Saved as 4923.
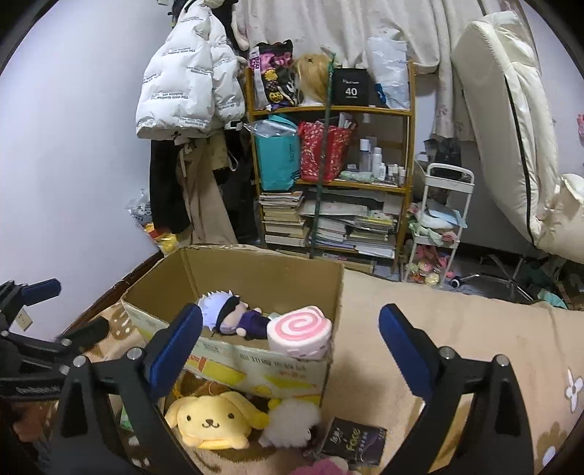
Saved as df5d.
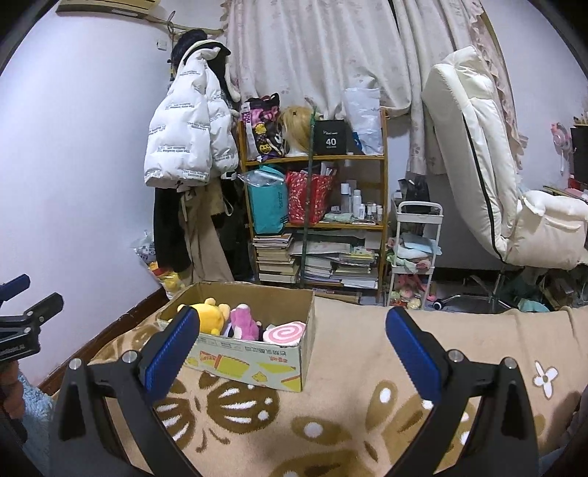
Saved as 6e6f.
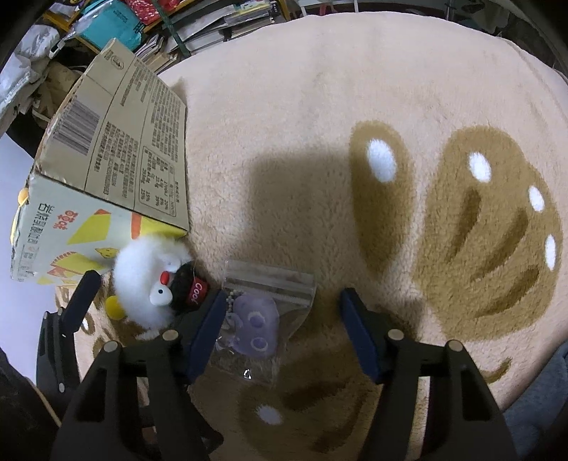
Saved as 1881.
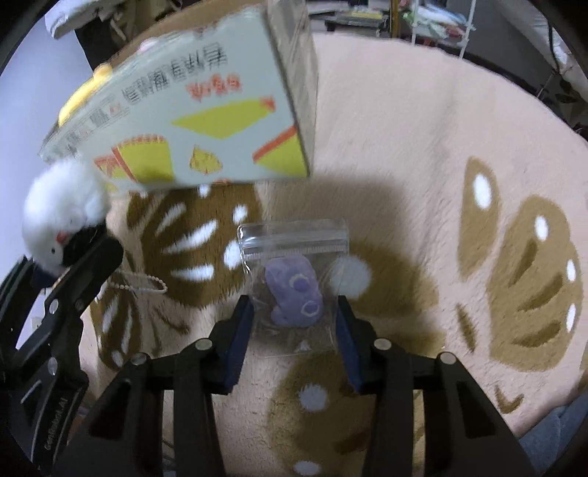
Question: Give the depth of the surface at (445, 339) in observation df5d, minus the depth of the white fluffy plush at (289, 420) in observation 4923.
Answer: 0.194 m.

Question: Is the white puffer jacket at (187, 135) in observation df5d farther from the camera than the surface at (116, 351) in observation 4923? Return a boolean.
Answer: True

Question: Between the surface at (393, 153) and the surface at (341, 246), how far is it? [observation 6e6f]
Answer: 0.069 m.

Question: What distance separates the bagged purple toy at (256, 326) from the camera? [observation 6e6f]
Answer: 0.123 m.

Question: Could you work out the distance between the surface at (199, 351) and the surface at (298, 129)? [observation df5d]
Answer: 0.980 m.

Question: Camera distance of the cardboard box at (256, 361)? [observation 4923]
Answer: 0.166 m.

